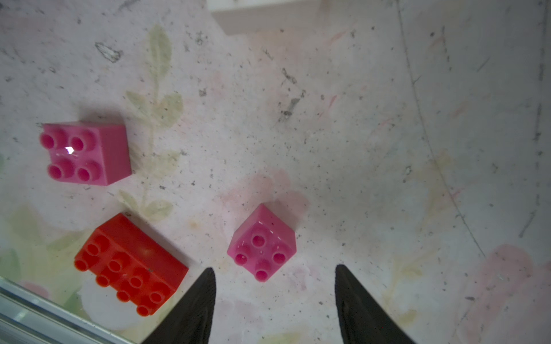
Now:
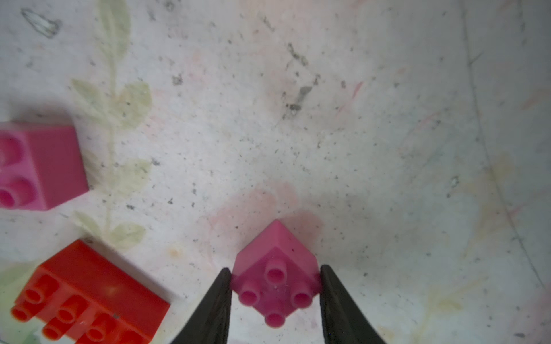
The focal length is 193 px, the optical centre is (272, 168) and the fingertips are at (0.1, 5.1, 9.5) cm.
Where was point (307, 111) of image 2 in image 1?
[296, 116]
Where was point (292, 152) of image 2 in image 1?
[285, 146]
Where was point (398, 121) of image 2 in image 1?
[363, 124]
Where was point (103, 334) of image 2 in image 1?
[141, 282]
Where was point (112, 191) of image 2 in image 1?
[149, 175]
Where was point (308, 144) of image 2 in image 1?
[297, 140]
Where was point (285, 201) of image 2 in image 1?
[280, 183]
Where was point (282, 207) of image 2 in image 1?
[278, 189]
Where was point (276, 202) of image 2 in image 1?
[273, 185]
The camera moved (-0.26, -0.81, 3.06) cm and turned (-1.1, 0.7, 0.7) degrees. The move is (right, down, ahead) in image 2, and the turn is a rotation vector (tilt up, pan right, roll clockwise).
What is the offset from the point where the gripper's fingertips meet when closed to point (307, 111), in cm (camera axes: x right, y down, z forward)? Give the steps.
Match in image 1: (296, 116)
Lens distortion: small
Corrected for the turn = (296, 116) rotated by (1.1, -0.7, -0.7) degrees = (293, 112)
Parallax in x = 293 − 307 = -14 px
Pixels from centre = 293 − 272 = 21 px
Depth = (focal length × move right − pixels from centre × move ahead) ÷ parallax = (193 × (-0.26) − 21 × 3.06) ÷ (-14) = (-50.18 − 64.26) ÷ (-14) = -114.44 ÷ (-14) = 8.2 cm
Right of the camera = (x − centre x) × depth ÷ focal length = (307 − 272) × 8.2 ÷ 193 = 1.5 cm
Down from the camera = (y − centre y) × depth ÷ focal length = (111 − 168) × 8.2 ÷ 193 = -2.4 cm
From the fingertips = (right, down, depth) − fingertips = (1.5, -2.4, 8.2) − (0.1, 5.1, 9.5) = (1.4, -7.5, -1.3) cm
Between the fingers? no
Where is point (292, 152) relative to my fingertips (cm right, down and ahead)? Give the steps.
Match in image 1: (285, 146)
Lens distortion: small, but non-square pixels can throw off triangulation
Depth by eye ≈ 9.0 cm
Right of the camera = (x − centre x) × depth ÷ focal length = (292 − 272) × 9.0 ÷ 193 = 0.9 cm
Down from the camera = (y − centre y) × depth ÷ focal length = (152 − 168) × 9.0 ÷ 193 = -0.7 cm
From the fingertips = (right, down, depth) − fingertips = (0.9, -0.7, 9.0) − (0.1, 5.1, 9.5) = (0.8, -5.8, -0.5) cm
Between the fingers? no
